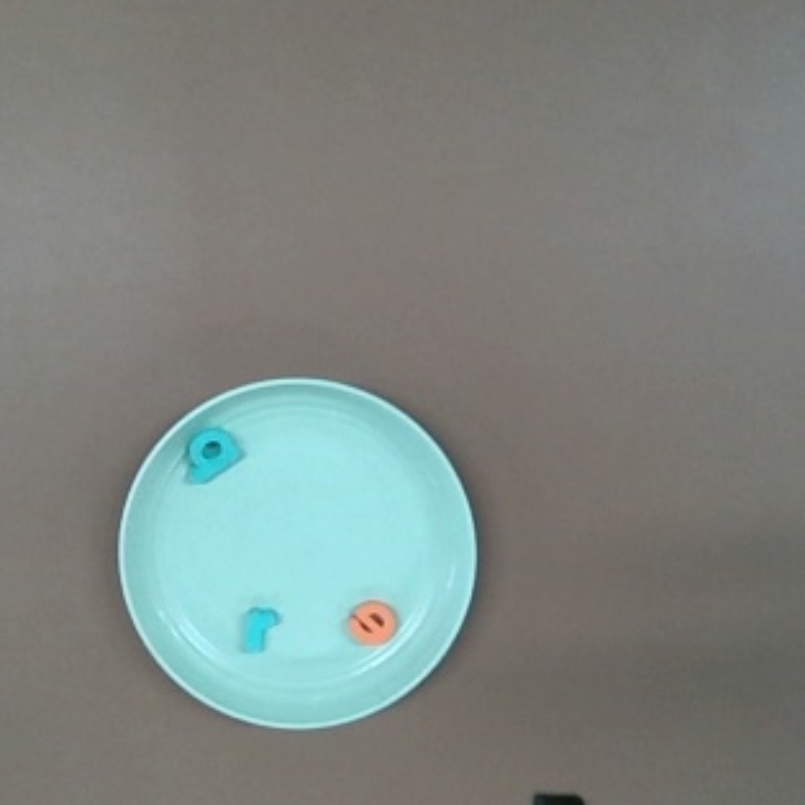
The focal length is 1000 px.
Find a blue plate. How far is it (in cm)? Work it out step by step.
Pixel: (293, 503)
Edge pixels: (119, 553), (475, 553)
Size in the image = 475 − 119 = 356 px
Physical size ≈ 20.0 cm
Depth = focal length × physical size / size in the image = 1000 × 20.0 / 356 = 56.2 cm
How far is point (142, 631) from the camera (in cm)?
56.1
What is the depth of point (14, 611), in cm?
58.7
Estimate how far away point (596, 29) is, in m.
0.541
